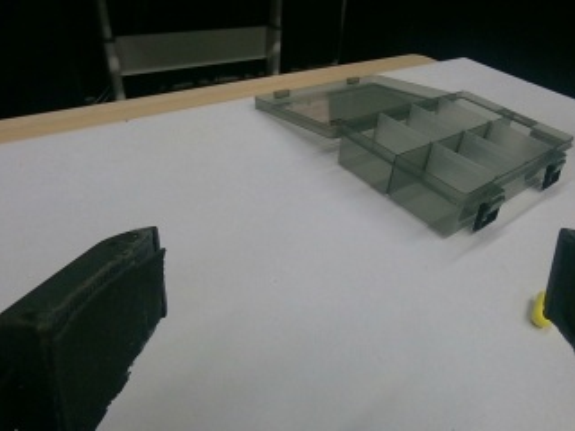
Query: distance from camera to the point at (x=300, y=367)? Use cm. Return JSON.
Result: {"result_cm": 20.7}
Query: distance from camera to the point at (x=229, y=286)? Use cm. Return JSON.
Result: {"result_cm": 24.7}
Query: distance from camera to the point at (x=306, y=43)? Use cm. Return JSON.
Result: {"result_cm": 201.9}
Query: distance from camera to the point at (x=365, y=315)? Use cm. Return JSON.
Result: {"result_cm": 23.5}
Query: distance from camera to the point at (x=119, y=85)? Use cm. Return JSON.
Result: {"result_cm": 160.0}
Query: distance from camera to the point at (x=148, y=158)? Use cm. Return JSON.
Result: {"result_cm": 35.0}
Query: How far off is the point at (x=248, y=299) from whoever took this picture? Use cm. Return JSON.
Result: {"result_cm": 24.0}
